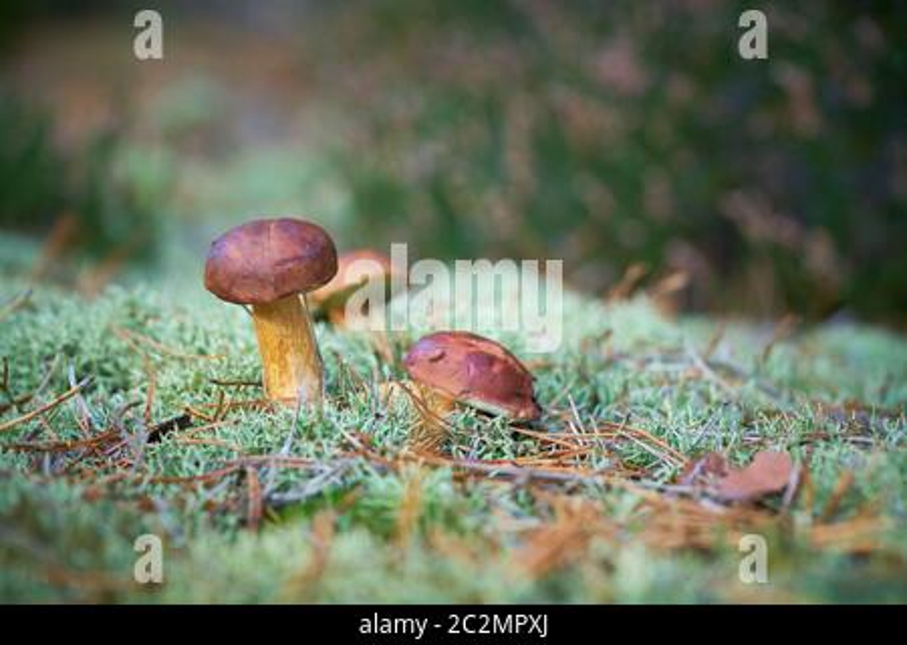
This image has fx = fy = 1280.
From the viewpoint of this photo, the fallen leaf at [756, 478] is 51.9 centimeters away.
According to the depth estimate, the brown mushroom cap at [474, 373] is 56.9 centimeters from the camera.
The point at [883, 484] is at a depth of 51.4 centimeters.
